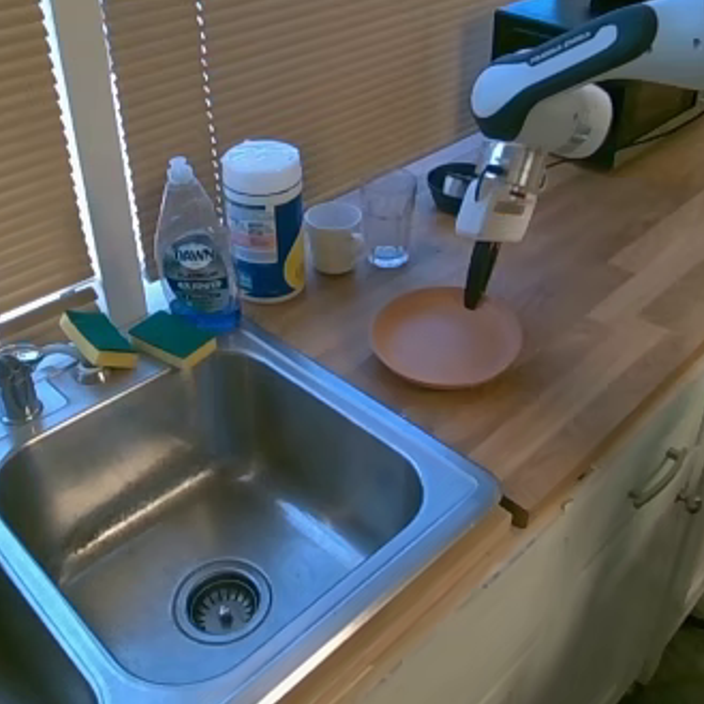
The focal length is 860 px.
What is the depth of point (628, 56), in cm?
86.3
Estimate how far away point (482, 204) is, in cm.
106.6
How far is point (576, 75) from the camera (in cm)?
90.6
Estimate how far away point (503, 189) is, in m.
1.10
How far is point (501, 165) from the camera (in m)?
1.11
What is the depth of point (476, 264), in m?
1.15
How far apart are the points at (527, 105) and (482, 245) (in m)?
0.24
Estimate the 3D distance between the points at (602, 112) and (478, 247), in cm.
24.0
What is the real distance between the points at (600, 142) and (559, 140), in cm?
5.6
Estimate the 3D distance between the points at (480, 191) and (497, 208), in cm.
5.3
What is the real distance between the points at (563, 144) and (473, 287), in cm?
23.8
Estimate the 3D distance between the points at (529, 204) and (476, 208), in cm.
17.3
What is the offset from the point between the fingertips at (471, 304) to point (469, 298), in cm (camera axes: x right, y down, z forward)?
-0.4, -0.9, -0.8
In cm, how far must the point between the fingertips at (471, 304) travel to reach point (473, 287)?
2.8
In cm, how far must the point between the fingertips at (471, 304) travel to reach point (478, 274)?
4.7
